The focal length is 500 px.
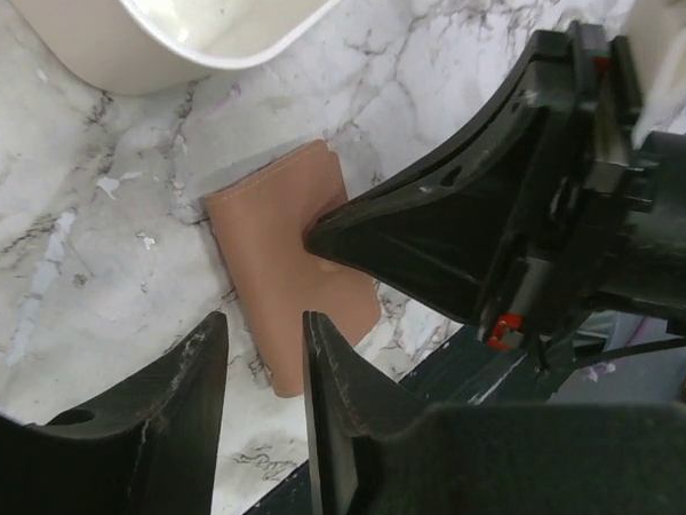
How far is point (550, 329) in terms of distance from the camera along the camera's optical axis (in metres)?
0.181

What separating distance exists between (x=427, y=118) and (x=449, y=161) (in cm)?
12.5

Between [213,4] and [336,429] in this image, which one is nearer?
[336,429]

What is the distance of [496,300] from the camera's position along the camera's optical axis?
18.3cm

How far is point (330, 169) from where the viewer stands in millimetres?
241

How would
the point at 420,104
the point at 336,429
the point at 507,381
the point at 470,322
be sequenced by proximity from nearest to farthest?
the point at 336,429 → the point at 470,322 → the point at 420,104 → the point at 507,381

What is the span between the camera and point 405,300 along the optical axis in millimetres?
309

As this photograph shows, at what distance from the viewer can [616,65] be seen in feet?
0.507

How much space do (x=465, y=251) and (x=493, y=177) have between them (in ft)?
0.116

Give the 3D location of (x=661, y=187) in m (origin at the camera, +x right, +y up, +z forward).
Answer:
(0.094, 0.021, 0.156)

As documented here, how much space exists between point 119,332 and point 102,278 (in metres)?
0.024

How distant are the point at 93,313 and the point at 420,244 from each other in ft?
0.432

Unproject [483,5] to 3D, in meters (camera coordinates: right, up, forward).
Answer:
(0.088, 0.160, 0.323)

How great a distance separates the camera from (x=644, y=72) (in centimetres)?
14.2

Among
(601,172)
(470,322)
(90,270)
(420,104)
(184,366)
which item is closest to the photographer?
(184,366)

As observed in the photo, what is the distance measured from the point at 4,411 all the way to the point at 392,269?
160mm

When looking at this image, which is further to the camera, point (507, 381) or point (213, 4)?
point (507, 381)

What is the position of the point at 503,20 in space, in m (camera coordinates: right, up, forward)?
(0.106, 0.157, 0.340)

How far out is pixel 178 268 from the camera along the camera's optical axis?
207mm

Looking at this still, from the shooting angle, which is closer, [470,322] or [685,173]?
[685,173]

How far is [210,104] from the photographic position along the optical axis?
8.18 inches

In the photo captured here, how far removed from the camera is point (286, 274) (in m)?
0.227

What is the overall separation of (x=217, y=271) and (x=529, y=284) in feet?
0.420
